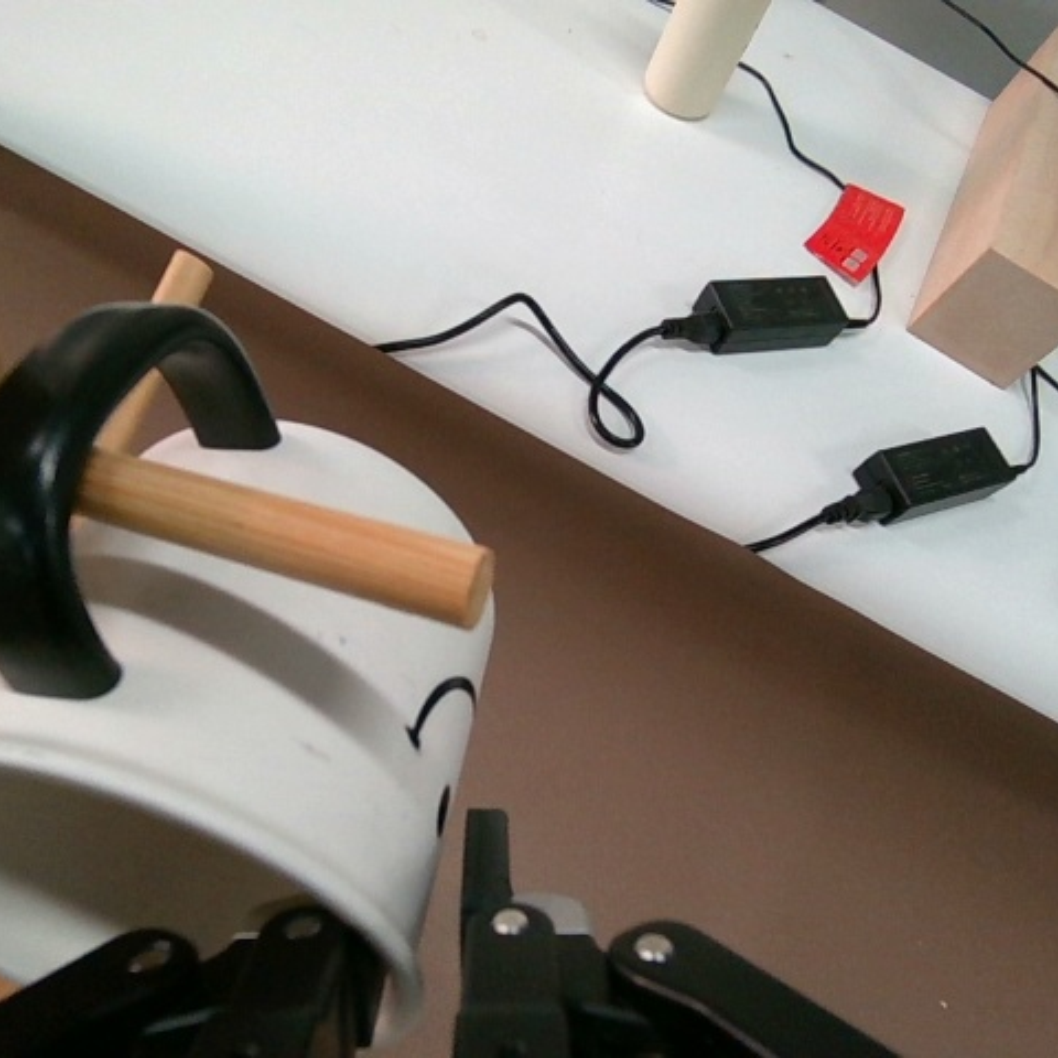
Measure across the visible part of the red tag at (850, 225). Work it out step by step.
True span ≈ 5.6 cm
Opposite edges: (831, 211), (884, 250)
Span in pixels = √((884 - 831)² + (250 - 211)²) = 66 px
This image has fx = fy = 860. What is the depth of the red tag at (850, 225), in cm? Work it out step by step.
Depth = focal length · true span / span in pixels = 860 · 5.6 / 66 = 73.0 cm
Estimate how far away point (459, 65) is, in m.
0.69
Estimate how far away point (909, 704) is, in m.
0.51
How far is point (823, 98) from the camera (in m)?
0.81
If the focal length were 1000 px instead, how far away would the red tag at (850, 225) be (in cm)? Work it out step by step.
Depth = focal length · true span / span in pixels = 1000 · 5.6 / 66 = 84.8 cm
